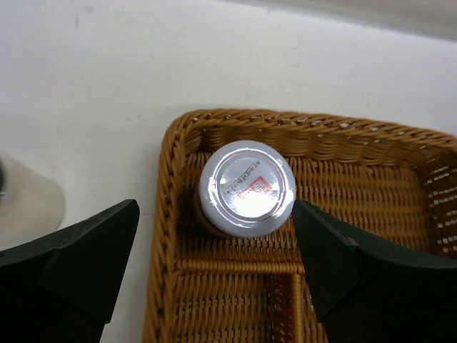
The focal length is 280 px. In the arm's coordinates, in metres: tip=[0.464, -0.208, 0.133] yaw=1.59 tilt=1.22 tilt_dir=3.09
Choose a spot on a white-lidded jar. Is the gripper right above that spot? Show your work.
White-lidded jar: at (246, 185)
Going straight down, the gripper lands at: (209, 213)
Offset right in the image ≈ 0.022 m
Offset up in the image ≈ 0.018 m
Image right, in the arm's axes = (cos(yaw), sin(yaw)) = (cos(1.59), sin(1.59)) = (-0.019, 1.000)
Image up, in the arm's axes = (-sin(yaw), cos(yaw)) = (-1.000, -0.019)
Move = offset right × image right + offset up × image up = 0.022 × (-0.019, 1.000) + 0.018 × (-1.000, -0.019) = (-0.018, 0.022) m
Target = tip + move = (0.464, -0.208) + (-0.018, 0.022) = (0.446, -0.186) m
Length of the move = √((-0.018)² + 0.022²) = 0.028 m
Lined up (within 0.02 m)? 0.028 ≥ 0.02, so no
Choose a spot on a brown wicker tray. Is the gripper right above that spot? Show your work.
Brown wicker tray: at (384, 176)
Going straight down, the gripper lands at: (209, 213)
Offset right in the image ≈ 0.201 m
Offset up in the image ≈ 0.062 m
Image right, in the arm's axes = (cos(yaw), sin(yaw)) = (cos(1.59), sin(1.59)) = (-0.019, 1.000)
Image up, in the arm's axes = (-sin(yaw), cos(yaw)) = (-1.000, -0.019)
Move = offset right × image right + offset up × image up = 0.201 × (-0.019, 1.000) + 0.062 × (-1.000, -0.019) = (-0.066, 0.200) m
Target = tip + move = (0.464, -0.208) + (-0.066, 0.200) = (0.398, -0.008) m
Length of the move = √((-0.066)² + 0.200²) = 0.211 m
Lined up (within 0.02 m)? 0.211 ≥ 0.02, so no
